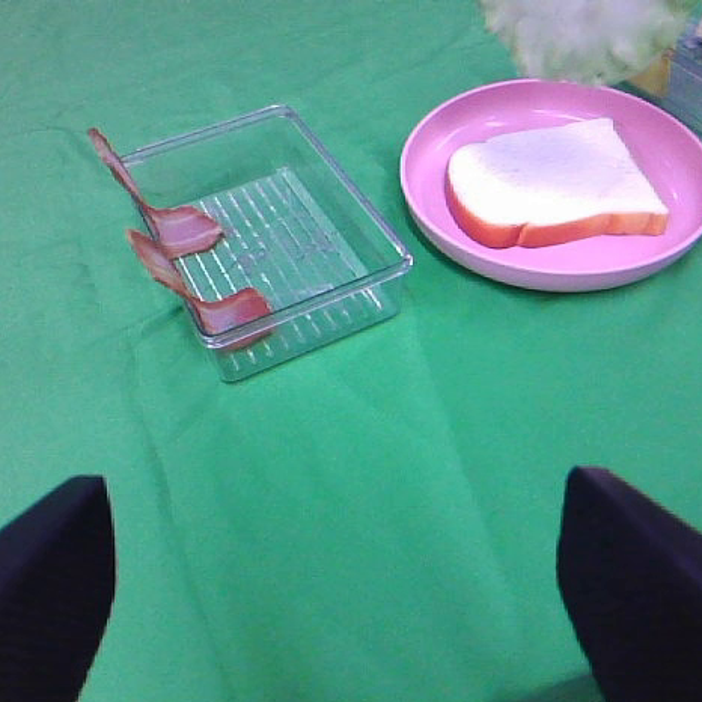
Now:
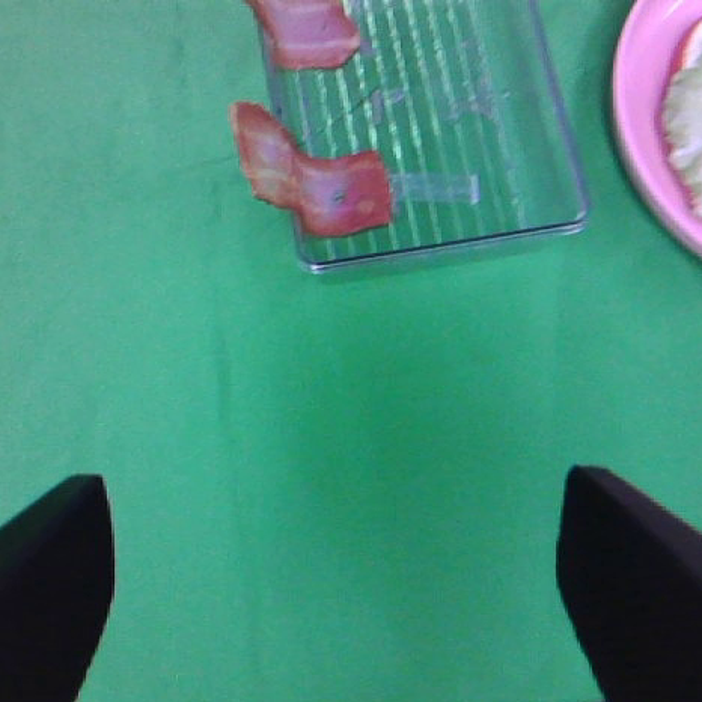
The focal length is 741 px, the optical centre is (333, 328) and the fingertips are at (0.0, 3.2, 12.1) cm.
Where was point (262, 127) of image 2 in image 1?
[153, 247]
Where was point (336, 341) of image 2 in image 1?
[252, 423]
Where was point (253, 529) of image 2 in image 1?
[210, 607]
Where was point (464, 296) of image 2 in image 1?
[349, 362]
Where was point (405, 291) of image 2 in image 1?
[300, 372]
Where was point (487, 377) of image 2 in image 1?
[386, 414]
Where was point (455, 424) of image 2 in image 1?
[371, 460]
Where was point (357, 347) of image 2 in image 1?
[271, 422]
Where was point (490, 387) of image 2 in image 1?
[391, 421]
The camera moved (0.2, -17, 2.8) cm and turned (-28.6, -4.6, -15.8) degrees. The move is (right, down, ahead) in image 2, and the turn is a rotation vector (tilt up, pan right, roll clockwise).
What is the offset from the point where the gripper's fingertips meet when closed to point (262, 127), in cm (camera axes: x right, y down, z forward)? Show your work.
Match in image 1: (153, 247)
Lens distortion: small
Corrected for the turn = (153, 247) rotated by (28.6, 4.6, 15.8) degrees = (276, -230)
Disparity in y = -230 - 127 = -357 px
Pixels from centre = -230 - 328 = -558 px
Depth = (focal length × move down - pixels from centre × move ahead) / disparity = (741 × (-17) - (-558) × 2.8) / (-357) = (-12597 - (-1562.4)) / (-357) = -11034.6 / (-357) = 30.9 cm
Right of the camera = (x - centre x) × depth / focal length = (262 - 333) × 30.9 / 741 = -3.0 cm
Down from the camera = (y - centre y) × depth / focal length = (127 - 328) × 30.9 / 741 = -8.4 cm
From the fingertips = (right, down, depth) - fingertips = (-3.0, -8.4, 30.9) - (0.0, 3.2, 12.1) = (-3.0, -11.6, 18.8) cm
Between the fingers? no
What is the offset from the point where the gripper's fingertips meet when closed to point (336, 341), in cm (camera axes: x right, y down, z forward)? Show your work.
Match in image 1: (252, 423)
Lens distortion: small
Corrected for the turn = (252, 423) rotated by (28.6, 4.6, 15.8) degrees = (339, 25)
Disparity in y = 25 - 341 = -316 px
Pixels from centre = 25 - 328 = -303 px
Depth = (focal length × move down - pixels from centre × move ahead) / disparity = (741 × (-17) - (-303) × 2.8) / (-316) = (-12597 - (-848.4)) / (-316) = -11748.6 / (-316) = 37.2 cm
Right of the camera = (x - centre x) × depth / focal length = (336 - 333) × 37.2 / 741 = 0.2 cm
Down from the camera = (y - centre y) × depth / focal length = (341 - 328) × 37.2 / 741 = 0.7 cm
From the fingertips = (right, down, depth) - fingertips = (0.2, 0.7, 37.2) - (0.0, 3.2, 12.1) = (0.2, -2.5, 25.1) cm
Between the fingers? no
